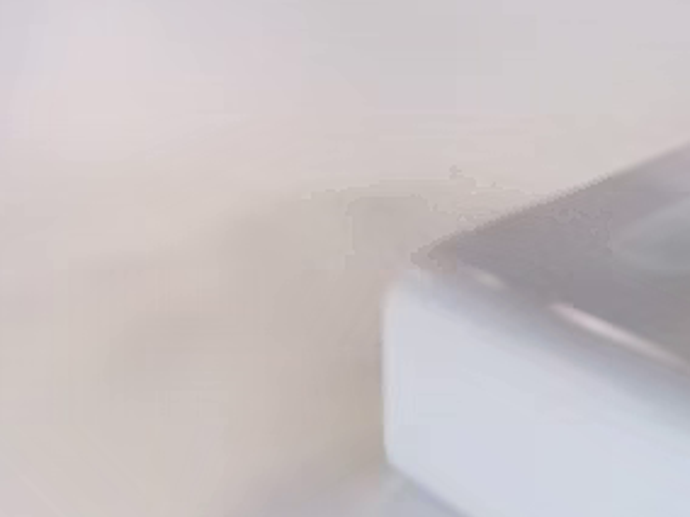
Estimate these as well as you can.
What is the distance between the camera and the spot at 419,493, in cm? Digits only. 11.1
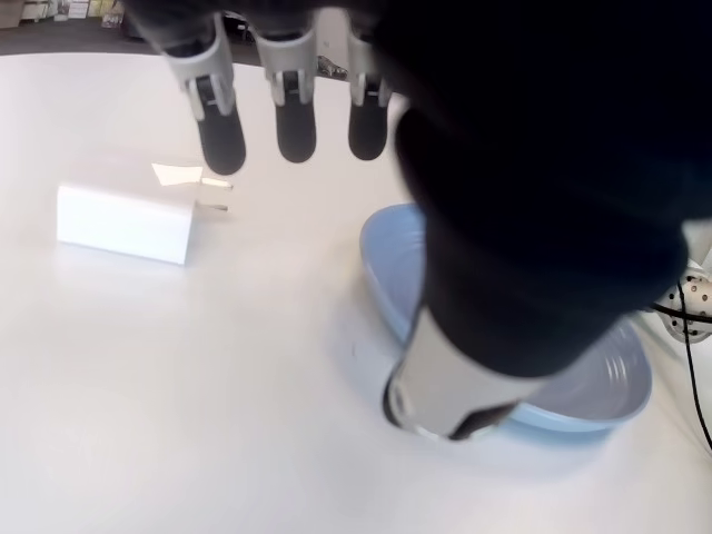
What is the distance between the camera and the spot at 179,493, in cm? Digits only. 10.5
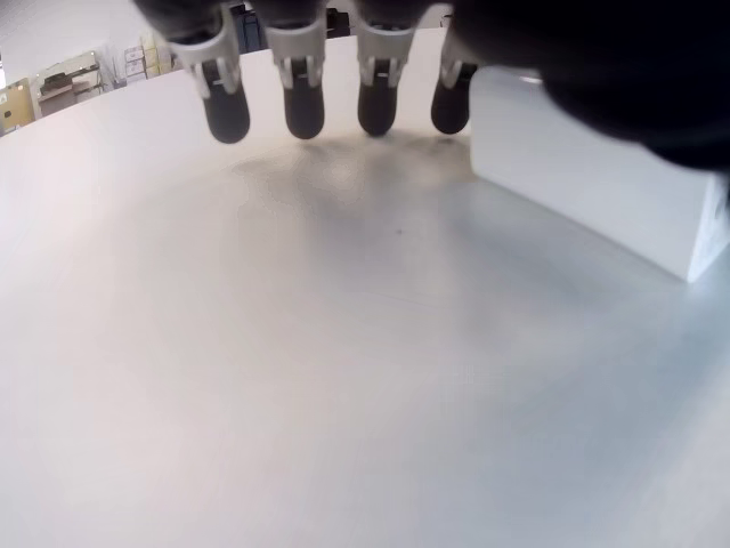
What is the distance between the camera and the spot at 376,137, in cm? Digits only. 14.3
